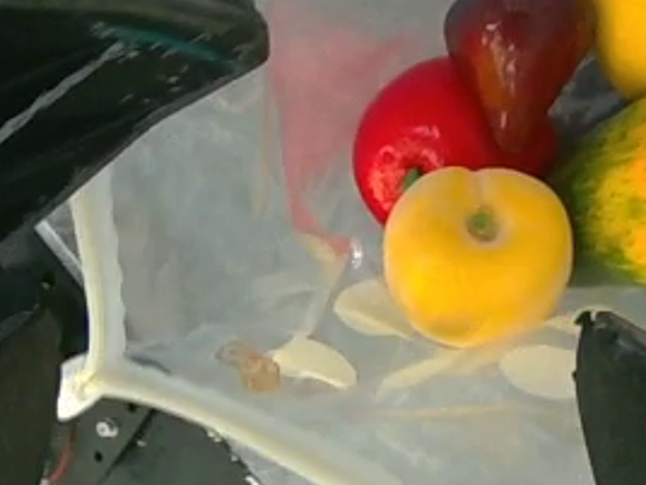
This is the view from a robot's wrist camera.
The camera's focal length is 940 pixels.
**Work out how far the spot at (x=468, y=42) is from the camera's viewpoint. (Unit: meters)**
About 0.310 meters from the camera.

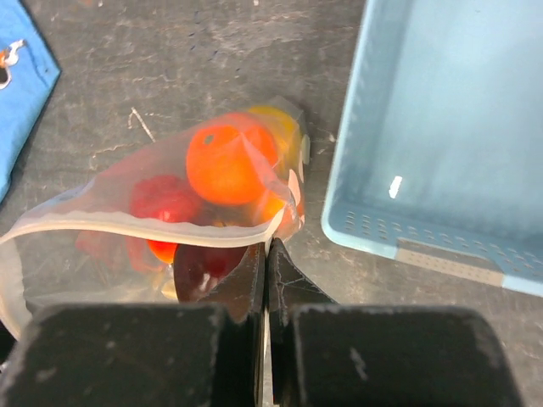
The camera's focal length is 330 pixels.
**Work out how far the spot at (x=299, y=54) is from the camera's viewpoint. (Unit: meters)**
About 0.334 meters from the camera.

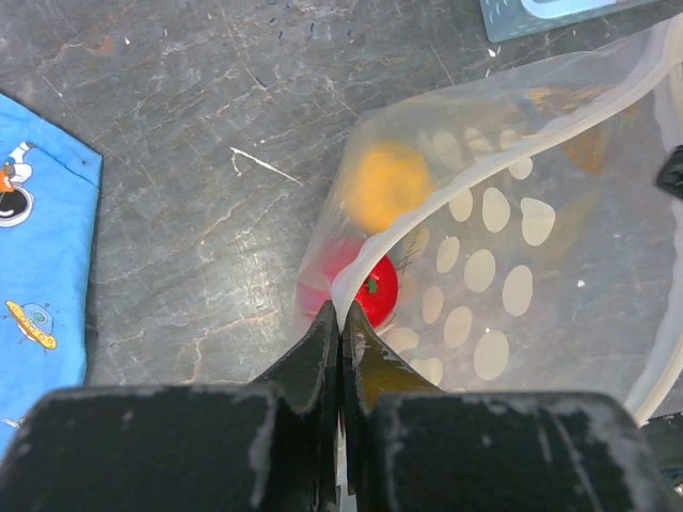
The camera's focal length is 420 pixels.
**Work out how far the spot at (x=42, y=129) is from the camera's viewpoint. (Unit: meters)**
About 0.346 meters from the camera.

